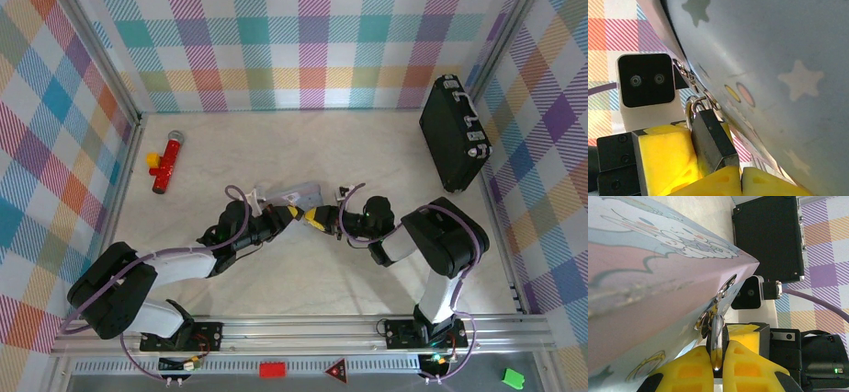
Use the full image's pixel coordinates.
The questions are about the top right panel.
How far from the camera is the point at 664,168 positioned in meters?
0.120

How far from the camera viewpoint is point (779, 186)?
7.4cm

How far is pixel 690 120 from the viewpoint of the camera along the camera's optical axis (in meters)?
0.131

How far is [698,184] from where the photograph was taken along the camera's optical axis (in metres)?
0.077

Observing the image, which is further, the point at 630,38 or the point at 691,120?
the point at 630,38

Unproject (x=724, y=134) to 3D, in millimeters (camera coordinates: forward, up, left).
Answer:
(105, -16, -3)

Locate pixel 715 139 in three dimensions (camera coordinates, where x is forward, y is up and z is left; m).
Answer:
(0.101, -0.017, 0.001)

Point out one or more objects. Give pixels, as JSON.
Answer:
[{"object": "tin", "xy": [819, 64]}]

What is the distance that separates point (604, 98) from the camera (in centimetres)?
69.5

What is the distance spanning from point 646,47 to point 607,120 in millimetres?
231

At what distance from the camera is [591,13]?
66.2 centimetres

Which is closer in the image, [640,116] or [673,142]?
[673,142]

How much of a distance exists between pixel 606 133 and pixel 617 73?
22.71 inches

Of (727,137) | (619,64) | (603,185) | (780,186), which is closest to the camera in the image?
(780,186)

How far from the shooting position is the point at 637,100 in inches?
7.72

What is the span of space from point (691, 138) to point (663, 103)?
8.8cm

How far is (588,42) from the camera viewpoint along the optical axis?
674 mm
